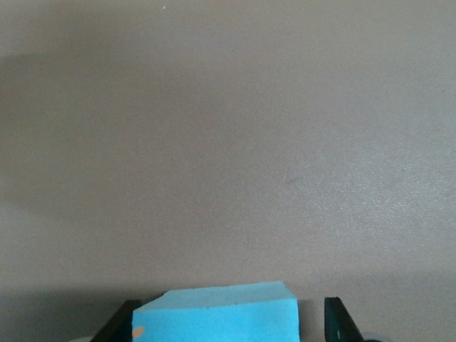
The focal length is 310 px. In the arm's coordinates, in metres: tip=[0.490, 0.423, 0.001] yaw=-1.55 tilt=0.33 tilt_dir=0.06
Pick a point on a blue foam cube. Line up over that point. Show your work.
Blue foam cube: pixel (217, 332)
Spot straight below the gripper: (234, 302)
Offset right in the picture: about -0.003 m
Offset up in the picture: about -0.004 m
Picture right, in the arm's axes = (cos(yaw), sin(yaw)) = (cos(-1.55), sin(-1.55)) = (0.021, -1.000)
Picture up, in the arm's axes = (-sin(yaw), cos(yaw)) = (1.000, 0.021)
Move = offset right * picture right + offset up * picture up = -0.003 * (0.021, -1.000) + (-0.004) * (1.000, 0.021) = (-0.004, 0.003) m
Goal = tip + move = (0.490, 0.423) + (-0.004, 0.003) = (0.486, 0.426) m
Distance to move = sqrt((-0.004)^2 + 0.003^2) = 0.005 m
Lined up before the move (within 0.02 m)? 0.005 < 0.02, so yes
